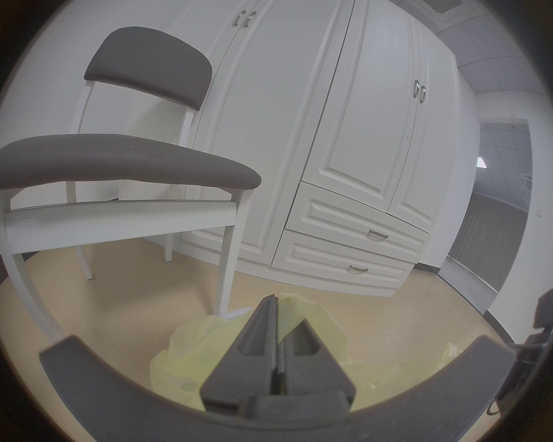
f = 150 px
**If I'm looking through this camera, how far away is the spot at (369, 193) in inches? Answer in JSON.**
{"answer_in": 20.2}

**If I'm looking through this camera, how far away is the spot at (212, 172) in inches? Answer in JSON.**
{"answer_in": 6.0}

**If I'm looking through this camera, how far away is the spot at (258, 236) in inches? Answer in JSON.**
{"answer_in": 22.3}

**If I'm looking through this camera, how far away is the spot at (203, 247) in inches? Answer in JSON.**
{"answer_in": 23.2}

